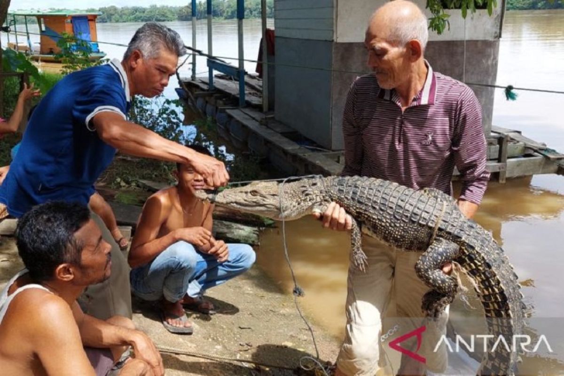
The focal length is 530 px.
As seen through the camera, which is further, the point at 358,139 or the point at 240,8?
the point at 240,8

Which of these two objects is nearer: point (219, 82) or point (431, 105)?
point (431, 105)

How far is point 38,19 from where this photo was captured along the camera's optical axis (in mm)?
22484

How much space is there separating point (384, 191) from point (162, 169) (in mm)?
5061

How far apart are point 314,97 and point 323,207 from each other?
520 centimetres

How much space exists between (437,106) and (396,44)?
38cm

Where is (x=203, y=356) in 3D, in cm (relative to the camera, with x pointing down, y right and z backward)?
(107, -50, -338)

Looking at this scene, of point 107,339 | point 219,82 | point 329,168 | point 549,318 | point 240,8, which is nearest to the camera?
point 107,339

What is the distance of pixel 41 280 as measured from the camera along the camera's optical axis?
201cm

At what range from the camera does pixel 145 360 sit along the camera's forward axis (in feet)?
7.47

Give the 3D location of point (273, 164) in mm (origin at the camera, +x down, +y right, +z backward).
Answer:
(-392, -144, -8758)

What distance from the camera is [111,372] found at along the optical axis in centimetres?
253

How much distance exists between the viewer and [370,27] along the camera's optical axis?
2.49m

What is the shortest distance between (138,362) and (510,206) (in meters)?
6.69

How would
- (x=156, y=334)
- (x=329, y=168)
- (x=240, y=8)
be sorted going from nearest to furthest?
(x=156, y=334), (x=329, y=168), (x=240, y=8)

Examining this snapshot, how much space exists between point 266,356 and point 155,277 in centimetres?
93

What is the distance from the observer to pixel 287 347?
3.77m

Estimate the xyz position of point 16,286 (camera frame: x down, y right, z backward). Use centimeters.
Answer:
(37, -100, -199)

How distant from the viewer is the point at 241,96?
10.9 metres

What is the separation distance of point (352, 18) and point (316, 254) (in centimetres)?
320

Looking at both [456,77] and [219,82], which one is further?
[219,82]

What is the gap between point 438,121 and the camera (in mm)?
2600

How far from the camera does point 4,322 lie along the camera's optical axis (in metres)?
1.84
